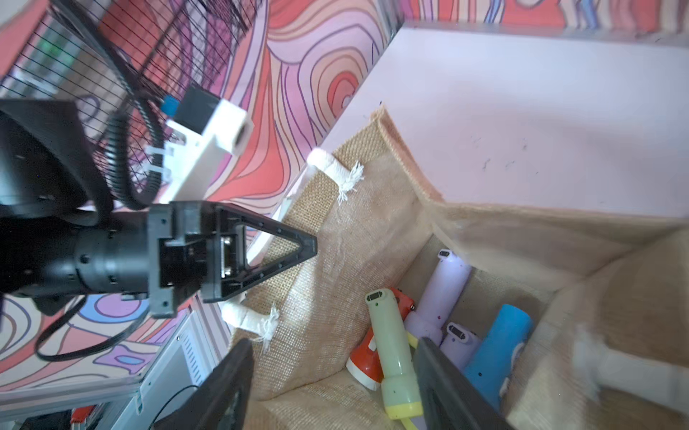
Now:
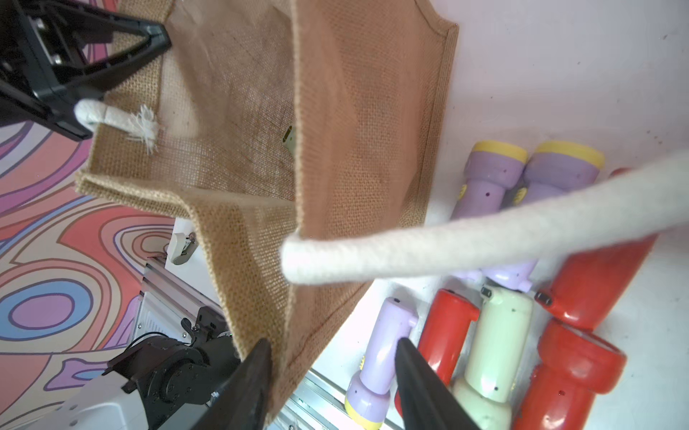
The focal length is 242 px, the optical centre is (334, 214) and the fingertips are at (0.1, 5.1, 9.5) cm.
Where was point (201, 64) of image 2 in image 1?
[331, 254]
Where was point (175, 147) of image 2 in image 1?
[283, 340]
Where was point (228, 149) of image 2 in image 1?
[322, 330]
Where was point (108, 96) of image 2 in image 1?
[249, 292]
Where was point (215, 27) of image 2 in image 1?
[357, 227]
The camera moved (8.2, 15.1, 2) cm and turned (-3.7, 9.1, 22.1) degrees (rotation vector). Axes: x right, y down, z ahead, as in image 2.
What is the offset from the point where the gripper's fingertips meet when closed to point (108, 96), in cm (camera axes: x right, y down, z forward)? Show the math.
In image 1: (249, 292)
Lens distortion: small
Corrected for the turn = (249, 292) rotated by (3.7, -9.1, -22.1) degrees = (242, 314)
Parallax in y = 314 − 96 = 218 px
Pixels from centre = 314 − 214 = 100 px
Depth = (focal length × move down − pixels from centre × move ahead) / parallax = (242 × 15.1 − 100 × 2) / 218 = (3654.2 − 200) / 218 = 3454.2 / 218 = 15.8 cm
Right of the camera ≈ -14.8 cm
Down from the camera ≈ -7.2 cm
Offset = (right, down, depth) − fingertips = (-14.8, -7.2, 15.8) − (0.1, 5.1, 9.5) = (-14.9, -12.3, 6.3) cm
Between the fingers? no
